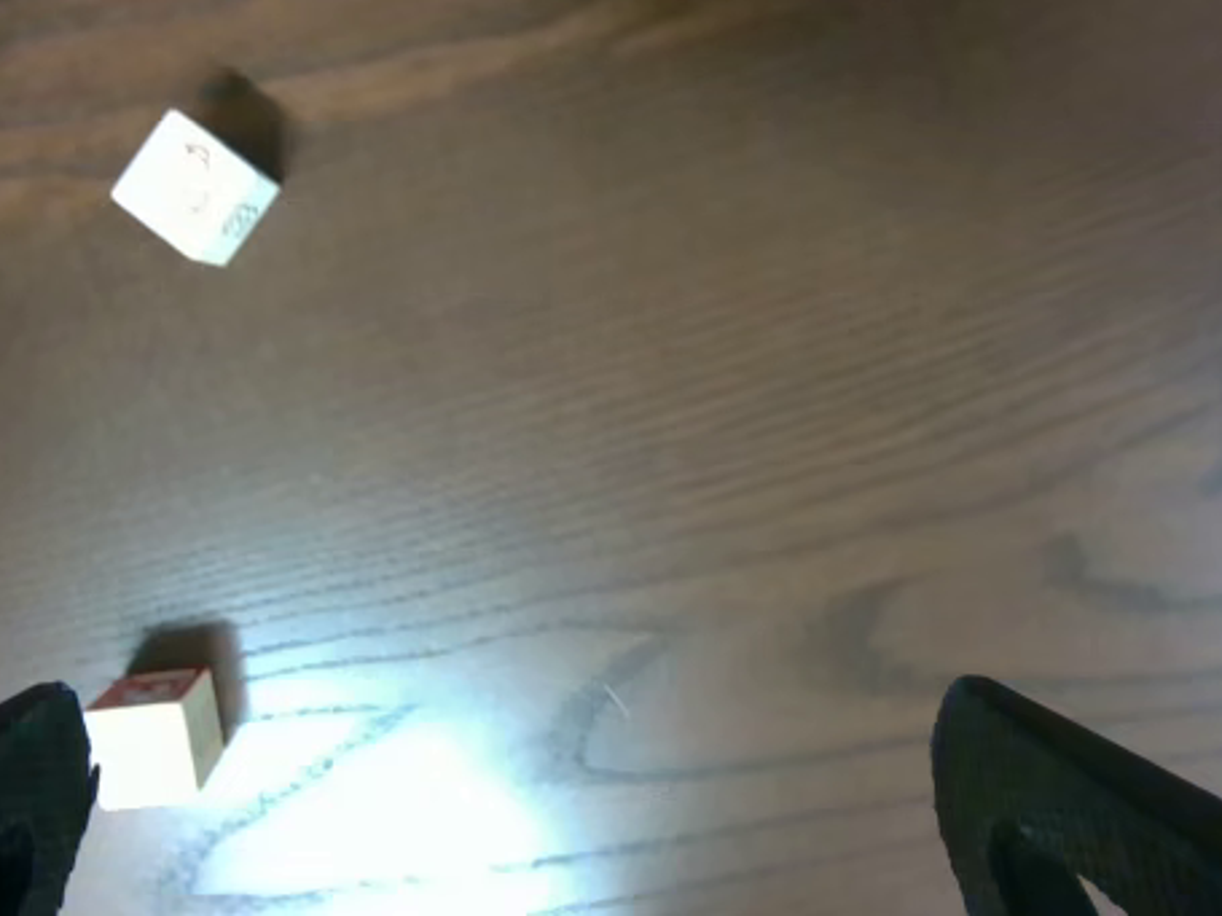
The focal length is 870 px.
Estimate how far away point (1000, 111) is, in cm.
26.5
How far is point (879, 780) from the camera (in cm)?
28.6
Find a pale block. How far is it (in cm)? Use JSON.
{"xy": [157, 731], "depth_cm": 25.3}
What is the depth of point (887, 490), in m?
0.28
